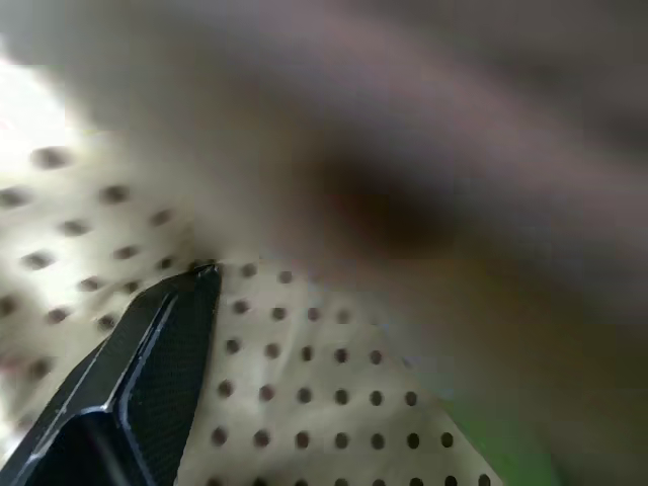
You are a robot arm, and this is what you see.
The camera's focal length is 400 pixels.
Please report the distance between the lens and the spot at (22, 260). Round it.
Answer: Approx. 8 centimeters.
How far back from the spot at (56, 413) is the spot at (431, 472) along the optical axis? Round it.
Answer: Approx. 4 centimeters.
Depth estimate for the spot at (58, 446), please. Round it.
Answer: Approx. 6 centimeters.
